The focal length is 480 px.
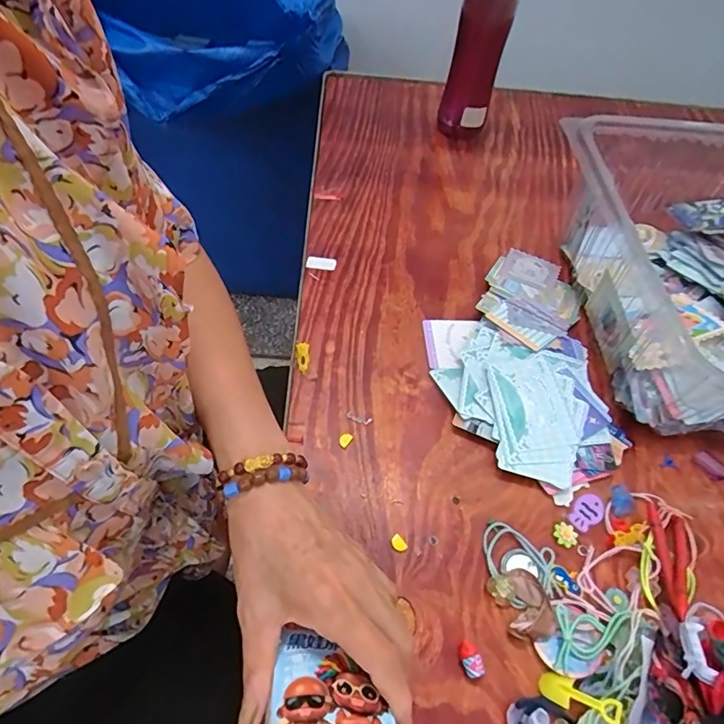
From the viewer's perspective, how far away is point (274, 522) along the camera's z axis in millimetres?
280

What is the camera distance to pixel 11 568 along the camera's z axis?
0.201 meters

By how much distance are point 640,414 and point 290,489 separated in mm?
307

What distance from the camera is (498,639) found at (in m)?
0.333

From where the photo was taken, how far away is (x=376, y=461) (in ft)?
1.320

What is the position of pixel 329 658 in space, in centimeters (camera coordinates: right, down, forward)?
(-1.8, 16.8, 26.9)

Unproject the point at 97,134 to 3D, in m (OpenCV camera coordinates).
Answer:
(-0.118, -0.102, 0.212)

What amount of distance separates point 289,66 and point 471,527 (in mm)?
714

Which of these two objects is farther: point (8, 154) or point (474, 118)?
point (474, 118)

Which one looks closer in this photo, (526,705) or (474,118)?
(526,705)

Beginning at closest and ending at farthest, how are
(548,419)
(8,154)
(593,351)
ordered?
(8,154), (548,419), (593,351)

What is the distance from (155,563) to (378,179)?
509 mm

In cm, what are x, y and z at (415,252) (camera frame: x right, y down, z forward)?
(6.3, -12.9, 56.0)

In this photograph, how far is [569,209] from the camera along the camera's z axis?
615 millimetres

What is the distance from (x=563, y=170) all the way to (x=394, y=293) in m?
0.352

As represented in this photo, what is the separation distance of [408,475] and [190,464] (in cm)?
18.1

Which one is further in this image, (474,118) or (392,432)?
(474,118)

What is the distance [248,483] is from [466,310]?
1.024 ft

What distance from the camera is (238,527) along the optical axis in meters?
0.283

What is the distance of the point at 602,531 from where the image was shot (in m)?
0.379

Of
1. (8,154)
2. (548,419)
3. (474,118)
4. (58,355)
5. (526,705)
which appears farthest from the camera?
(474,118)

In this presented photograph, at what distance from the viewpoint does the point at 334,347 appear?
0.468 meters

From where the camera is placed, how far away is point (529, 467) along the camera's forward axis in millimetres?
394
